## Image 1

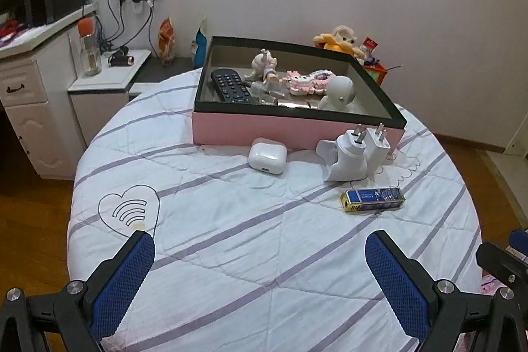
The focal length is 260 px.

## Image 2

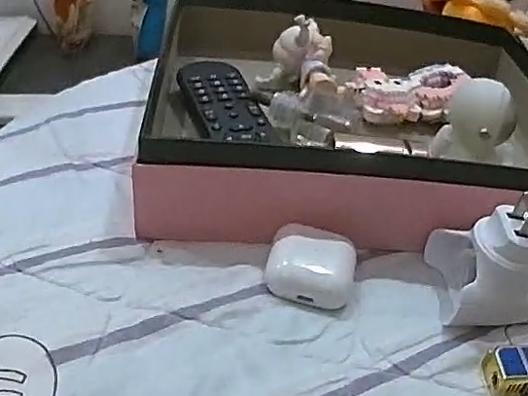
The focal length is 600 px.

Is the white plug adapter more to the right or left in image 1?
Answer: right
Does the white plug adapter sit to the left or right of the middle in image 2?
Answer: right
